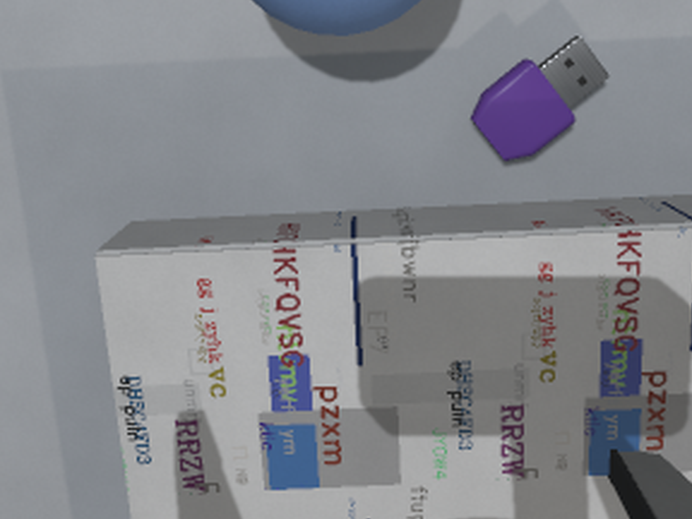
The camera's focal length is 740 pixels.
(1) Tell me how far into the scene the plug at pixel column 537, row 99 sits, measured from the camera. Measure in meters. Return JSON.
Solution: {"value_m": 0.167}
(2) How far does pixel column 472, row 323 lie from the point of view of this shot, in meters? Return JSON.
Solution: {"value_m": 0.165}
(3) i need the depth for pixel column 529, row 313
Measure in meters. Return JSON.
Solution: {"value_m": 0.164}
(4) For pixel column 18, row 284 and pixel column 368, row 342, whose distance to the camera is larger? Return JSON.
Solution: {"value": "pixel column 18, row 284"}
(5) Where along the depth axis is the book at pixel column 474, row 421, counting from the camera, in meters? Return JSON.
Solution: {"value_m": 0.172}
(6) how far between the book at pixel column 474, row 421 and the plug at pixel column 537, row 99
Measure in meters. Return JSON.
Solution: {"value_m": 0.076}
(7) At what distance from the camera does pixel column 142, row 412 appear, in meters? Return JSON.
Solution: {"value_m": 0.173}
